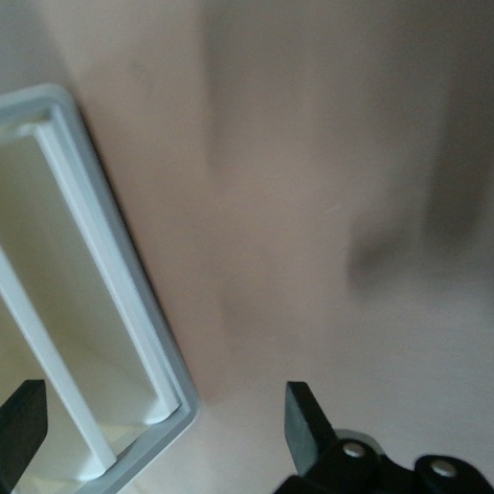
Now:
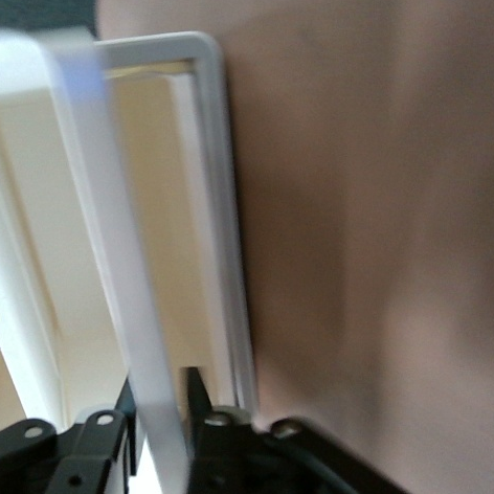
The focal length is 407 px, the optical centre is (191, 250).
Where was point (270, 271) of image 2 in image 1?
[162, 267]
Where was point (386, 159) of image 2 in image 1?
[206, 143]
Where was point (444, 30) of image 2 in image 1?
[206, 53]
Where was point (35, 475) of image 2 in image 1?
on the gripper
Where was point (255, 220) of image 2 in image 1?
[136, 230]
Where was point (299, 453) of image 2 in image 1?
on the gripper
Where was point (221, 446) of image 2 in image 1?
on the gripper
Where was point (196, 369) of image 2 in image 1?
on the gripper
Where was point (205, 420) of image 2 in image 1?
on the gripper
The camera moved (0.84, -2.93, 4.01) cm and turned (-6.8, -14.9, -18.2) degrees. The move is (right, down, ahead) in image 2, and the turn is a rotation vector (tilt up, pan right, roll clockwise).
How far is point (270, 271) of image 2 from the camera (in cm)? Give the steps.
Match in image 1: (162, 267)
Lens distortion: small
Corrected for the turn = (162, 267) rotated by (6.8, 14.9, 18.2) degrees = (271, 226)
Parallax in y = 226 - 271 = -45 px
Pixels from centre = 226 - 250 = -24 px
Depth = (focal length · move down - pixels from centre · move ahead) / parallax = (407 · (-2.93) - (-24) · 4.01) / (-45) = (-1192.51 - (-96.24)) / (-45) = -1096.27 / (-45) = 24.4 cm
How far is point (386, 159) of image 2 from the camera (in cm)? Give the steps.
Match in image 1: (206, 143)
Lens distortion: small
Corrected for the turn = (206, 143) rotated by (6.8, 14.9, 18.2) degrees = (362, 111)
Parallax in y = 111 - 159 = -48 px
Pixels from centre = 111 - 250 = -139 px
Depth = (focal length · move down - pixels from centre · move ahead) / parallax = (407 · (-2.93) - (-139) · 4.01) / (-48) = (-1192.51 - (-557.39)) / (-48) = -635.12 / (-48) = 13.2 cm
